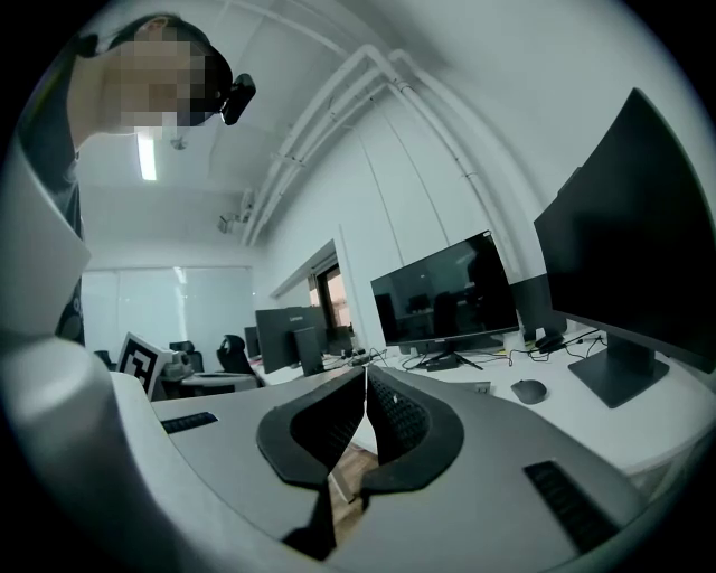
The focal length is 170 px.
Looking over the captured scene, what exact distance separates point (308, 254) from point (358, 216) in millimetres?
857

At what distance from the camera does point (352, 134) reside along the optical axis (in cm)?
136.9

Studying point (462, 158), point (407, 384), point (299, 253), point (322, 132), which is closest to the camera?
point (407, 384)

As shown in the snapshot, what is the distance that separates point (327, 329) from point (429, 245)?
1063 millimetres

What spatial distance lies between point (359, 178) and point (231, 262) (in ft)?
9.559

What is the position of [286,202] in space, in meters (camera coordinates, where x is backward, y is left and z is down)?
(-2.447, 1.251, -1.311)

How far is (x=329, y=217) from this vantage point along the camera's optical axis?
1.603 metres

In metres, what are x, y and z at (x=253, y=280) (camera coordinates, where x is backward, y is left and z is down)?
(-2.929, 2.145, -0.048)

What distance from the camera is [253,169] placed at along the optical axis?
2243 millimetres

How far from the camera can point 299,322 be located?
1.015m

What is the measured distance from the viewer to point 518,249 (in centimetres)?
59.5

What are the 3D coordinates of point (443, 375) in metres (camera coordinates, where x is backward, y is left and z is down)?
(-0.555, -0.299, 0.349)

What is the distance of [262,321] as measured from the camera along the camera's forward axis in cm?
78.0

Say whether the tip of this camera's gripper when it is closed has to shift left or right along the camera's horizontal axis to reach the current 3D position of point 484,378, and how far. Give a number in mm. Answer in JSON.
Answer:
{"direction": "right", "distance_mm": 391}

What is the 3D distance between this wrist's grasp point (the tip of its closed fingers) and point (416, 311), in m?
0.685

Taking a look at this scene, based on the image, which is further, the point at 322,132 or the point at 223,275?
the point at 223,275

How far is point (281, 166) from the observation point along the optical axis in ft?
5.739

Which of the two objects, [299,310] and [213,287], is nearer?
[299,310]

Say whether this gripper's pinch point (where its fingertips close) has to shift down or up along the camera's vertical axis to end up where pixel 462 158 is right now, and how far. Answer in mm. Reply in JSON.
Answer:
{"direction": "up", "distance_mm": 705}

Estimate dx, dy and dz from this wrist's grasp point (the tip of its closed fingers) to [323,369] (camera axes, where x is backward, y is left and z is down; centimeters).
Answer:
(-87.2, 24.6, 49.5)

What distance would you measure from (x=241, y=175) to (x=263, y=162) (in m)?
0.504

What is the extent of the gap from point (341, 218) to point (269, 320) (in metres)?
1.064

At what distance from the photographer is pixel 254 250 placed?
3079 millimetres

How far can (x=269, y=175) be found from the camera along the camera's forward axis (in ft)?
5.511

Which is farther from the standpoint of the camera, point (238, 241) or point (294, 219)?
point (238, 241)

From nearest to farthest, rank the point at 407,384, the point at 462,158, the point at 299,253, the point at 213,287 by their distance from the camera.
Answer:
the point at 407,384, the point at 462,158, the point at 299,253, the point at 213,287

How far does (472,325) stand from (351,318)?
0.953 m
